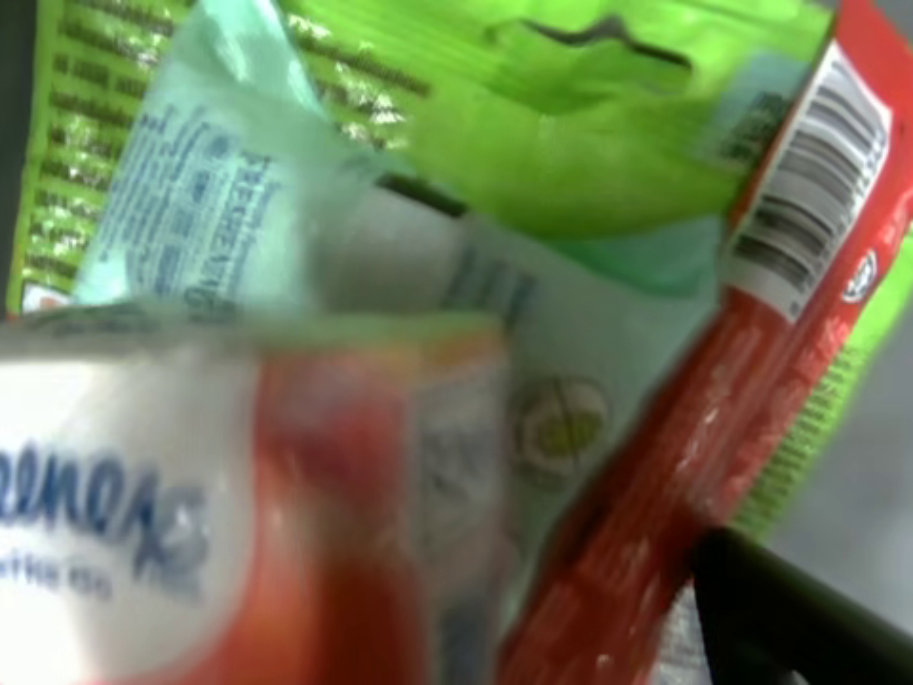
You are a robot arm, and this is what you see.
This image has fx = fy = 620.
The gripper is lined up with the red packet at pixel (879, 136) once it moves 6.7 cm right and 6.0 cm up.
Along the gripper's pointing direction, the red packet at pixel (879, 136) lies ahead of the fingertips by 2.1 cm.
